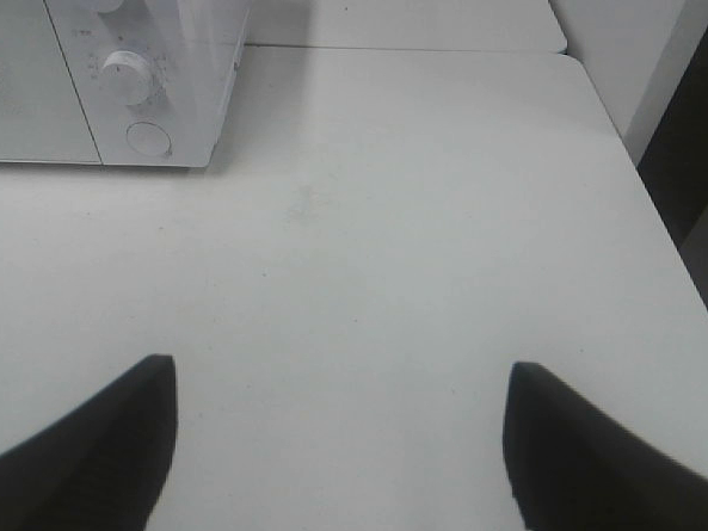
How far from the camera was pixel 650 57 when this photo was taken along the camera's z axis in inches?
21.63

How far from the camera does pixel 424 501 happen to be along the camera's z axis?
1.144ft

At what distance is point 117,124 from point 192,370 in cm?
22.3

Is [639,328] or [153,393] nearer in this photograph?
[153,393]

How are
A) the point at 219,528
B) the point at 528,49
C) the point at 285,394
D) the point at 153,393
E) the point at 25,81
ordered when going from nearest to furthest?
the point at 153,393 < the point at 219,528 < the point at 285,394 < the point at 25,81 < the point at 528,49

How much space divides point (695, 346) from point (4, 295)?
0.50 m

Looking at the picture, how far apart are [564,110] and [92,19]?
45.1cm

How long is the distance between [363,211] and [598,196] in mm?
211

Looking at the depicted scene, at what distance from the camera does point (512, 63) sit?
2.228ft

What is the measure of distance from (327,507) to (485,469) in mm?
96

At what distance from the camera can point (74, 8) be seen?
416 mm

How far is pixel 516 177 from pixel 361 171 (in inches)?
5.60

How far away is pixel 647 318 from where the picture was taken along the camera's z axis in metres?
0.45

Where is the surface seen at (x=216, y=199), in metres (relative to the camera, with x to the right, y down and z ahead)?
(-0.119, -0.057, 0.515)

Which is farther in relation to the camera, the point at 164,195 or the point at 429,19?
the point at 429,19

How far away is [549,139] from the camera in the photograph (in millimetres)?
587

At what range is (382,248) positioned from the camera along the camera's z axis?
1.579 ft

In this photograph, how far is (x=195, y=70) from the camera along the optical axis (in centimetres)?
46.5

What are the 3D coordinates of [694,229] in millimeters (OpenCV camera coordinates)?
(682, -73, 1214)

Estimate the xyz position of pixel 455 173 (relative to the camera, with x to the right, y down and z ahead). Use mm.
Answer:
(93, -85, 548)

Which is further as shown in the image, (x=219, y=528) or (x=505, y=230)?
(x=505, y=230)

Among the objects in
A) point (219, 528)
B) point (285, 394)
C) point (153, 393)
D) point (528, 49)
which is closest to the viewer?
point (153, 393)

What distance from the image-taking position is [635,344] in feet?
1.41
